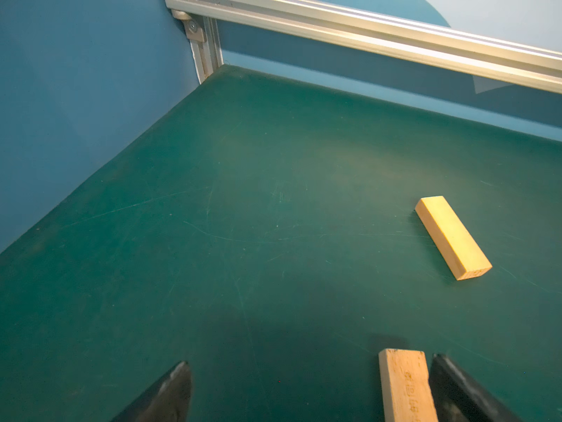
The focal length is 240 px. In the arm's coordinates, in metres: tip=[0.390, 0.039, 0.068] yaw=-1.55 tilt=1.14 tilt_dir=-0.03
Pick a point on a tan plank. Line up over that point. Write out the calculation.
Tan plank: pixel (405, 383)
Where the gripper would land: (296, 391)
Gap right in the picture ≈ 0.061 m
Gap up in the picture ≈ 0.001 m
Picture right, in the arm's axes = (cos(yaw), sin(yaw)) = (cos(-1.55), sin(-1.55)) = (0.021, -1.000)
Picture up, in the arm's axes = (-sin(yaw), cos(yaw)) = (1.000, 0.021)
Move = gap right × picture right + gap up × picture up = 0.061 × (0.021, -1.000) + 0.001 × (1.000, 0.021) = (0.002, -0.061) m
Goal = tip + move = (0.390, 0.039) + (0.002, -0.061) = (0.392, -0.022) m
Length of the move = √(0.002² + (-0.061)²) = 0.061 m
Already lined up (within 0.02 m)? 0.061 ≥ 0.02, so no
